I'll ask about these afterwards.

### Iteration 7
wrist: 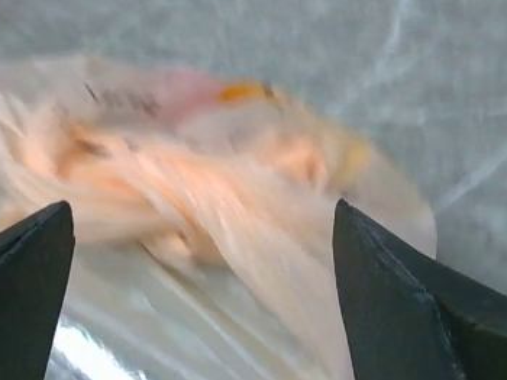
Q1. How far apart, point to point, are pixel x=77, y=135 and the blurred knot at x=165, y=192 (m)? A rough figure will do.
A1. 0.07 m

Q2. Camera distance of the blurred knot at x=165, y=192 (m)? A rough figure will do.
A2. 0.26 m

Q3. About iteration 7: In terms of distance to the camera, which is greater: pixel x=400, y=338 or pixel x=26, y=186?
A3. pixel x=26, y=186


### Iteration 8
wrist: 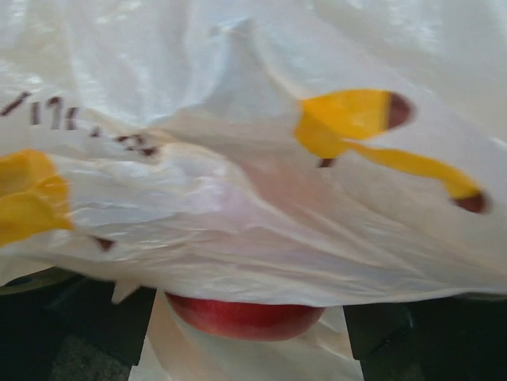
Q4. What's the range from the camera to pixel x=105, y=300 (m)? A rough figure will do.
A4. 0.09 m

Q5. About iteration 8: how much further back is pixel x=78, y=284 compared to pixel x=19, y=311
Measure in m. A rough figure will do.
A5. 0.02 m


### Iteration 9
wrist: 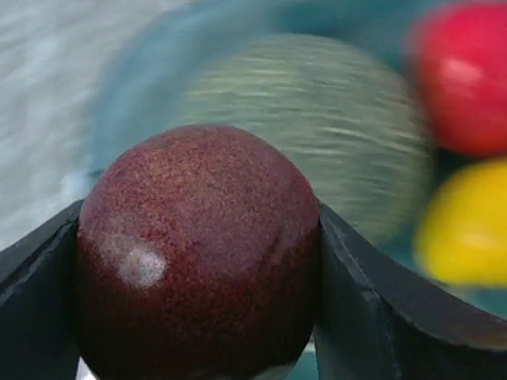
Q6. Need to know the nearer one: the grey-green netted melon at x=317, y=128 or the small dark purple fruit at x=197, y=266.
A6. the small dark purple fruit

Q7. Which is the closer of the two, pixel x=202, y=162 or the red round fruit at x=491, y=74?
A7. pixel x=202, y=162

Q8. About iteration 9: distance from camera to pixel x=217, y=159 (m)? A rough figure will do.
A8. 0.12 m

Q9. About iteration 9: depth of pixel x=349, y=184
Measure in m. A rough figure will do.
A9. 0.24 m

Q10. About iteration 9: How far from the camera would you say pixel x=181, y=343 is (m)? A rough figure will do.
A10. 0.11 m

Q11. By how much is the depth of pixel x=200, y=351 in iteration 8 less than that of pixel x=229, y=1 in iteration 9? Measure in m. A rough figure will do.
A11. 0.10 m

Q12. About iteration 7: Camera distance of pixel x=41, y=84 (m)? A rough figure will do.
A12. 0.33 m

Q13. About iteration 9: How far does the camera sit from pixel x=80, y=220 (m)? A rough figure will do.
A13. 0.12 m

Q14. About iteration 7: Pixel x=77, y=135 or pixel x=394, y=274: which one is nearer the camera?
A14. pixel x=394, y=274

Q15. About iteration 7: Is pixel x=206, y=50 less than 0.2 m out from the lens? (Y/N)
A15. N

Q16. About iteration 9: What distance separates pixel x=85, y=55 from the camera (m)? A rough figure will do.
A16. 0.42 m

